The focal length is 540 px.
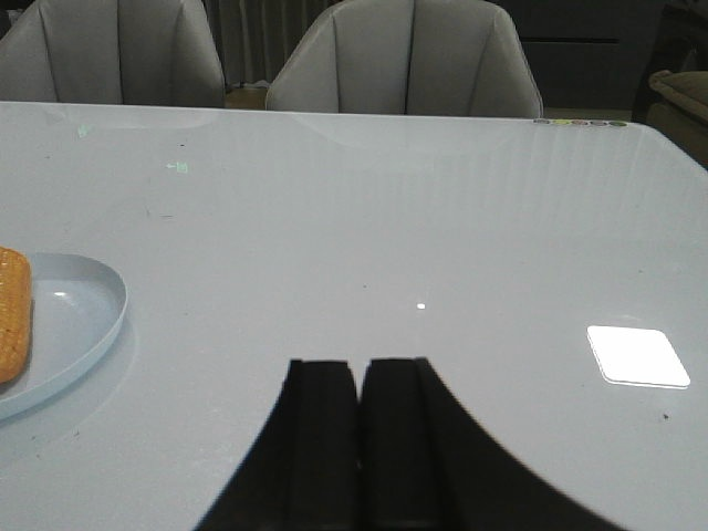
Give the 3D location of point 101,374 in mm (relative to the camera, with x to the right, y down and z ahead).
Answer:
(-162, 79, 356)

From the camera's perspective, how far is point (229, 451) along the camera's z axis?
303 millimetres

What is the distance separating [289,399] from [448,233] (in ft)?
1.466

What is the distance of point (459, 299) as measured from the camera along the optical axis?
0.432 meters

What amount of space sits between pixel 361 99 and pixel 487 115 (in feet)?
0.773

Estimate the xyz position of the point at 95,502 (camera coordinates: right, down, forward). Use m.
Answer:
(-0.128, 0.126, 0.276)

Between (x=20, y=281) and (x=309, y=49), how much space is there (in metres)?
0.721

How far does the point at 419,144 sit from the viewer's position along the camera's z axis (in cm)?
75.3

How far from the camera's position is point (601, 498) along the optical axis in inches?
11.02

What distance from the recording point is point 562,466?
0.973ft

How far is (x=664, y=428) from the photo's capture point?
12.60 inches

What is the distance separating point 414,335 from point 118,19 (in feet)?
3.501

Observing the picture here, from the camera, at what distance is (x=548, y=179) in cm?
64.6

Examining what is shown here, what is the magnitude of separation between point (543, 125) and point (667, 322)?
49.0 centimetres

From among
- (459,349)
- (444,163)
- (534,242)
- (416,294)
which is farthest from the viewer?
(444,163)

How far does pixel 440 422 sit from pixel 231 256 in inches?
16.63

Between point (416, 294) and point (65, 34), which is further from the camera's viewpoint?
point (65, 34)

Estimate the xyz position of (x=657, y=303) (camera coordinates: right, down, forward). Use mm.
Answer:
(240, 40, 430)

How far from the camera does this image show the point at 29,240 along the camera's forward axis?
1.676ft

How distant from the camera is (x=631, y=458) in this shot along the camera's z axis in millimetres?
301

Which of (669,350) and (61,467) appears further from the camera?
(669,350)

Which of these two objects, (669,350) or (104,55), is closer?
(669,350)

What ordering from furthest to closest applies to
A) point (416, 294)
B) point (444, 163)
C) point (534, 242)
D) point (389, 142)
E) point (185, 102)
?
1. point (185, 102)
2. point (389, 142)
3. point (444, 163)
4. point (534, 242)
5. point (416, 294)
